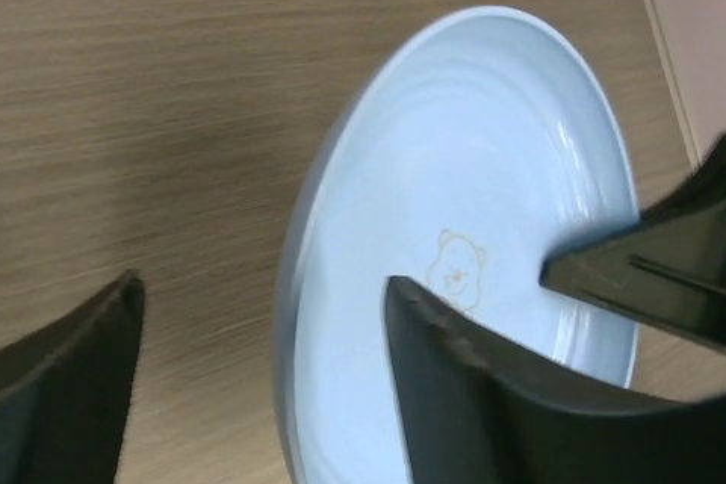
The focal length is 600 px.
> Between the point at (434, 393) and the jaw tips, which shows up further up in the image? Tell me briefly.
In the image, the jaw tips appear further up.
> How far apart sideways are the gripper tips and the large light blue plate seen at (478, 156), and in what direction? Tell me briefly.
3.1 inches right, roughly.
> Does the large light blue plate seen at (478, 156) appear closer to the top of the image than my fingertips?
Yes.
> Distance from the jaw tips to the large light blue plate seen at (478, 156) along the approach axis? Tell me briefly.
Looks like 3.0 inches.
